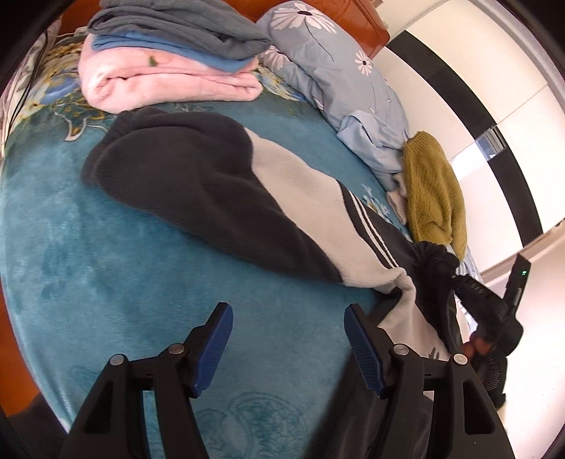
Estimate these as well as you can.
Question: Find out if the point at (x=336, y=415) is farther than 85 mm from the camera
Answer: Yes.

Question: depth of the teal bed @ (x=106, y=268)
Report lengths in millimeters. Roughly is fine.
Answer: 104 mm.

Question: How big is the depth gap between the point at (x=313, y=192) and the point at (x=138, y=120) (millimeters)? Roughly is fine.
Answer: 126 mm.

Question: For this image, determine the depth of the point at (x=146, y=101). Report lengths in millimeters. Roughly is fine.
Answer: 162 mm.

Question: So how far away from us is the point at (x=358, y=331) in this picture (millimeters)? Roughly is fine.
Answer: 90 mm.

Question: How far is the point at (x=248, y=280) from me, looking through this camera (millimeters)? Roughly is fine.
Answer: 166 mm.

